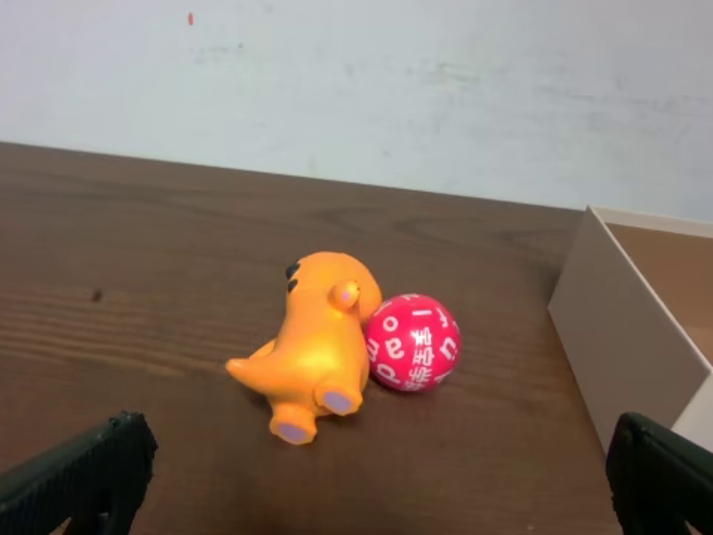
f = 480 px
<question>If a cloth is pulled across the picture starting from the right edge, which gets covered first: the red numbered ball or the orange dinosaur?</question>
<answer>the red numbered ball</answer>
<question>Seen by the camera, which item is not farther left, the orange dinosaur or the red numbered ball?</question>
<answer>the red numbered ball</answer>
